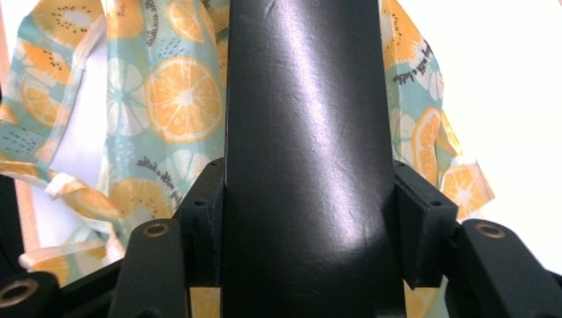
[INFO] the black box located at 305,145 z-depth: 8.6 cm
[INFO] camera depth of the bag located at 166,98: 17.0 cm
[INFO] shallower of the spot at 249,244 and the spot at 165,111: the spot at 249,244
[INFO] the spot at 343,56 camera depth: 9.2 cm
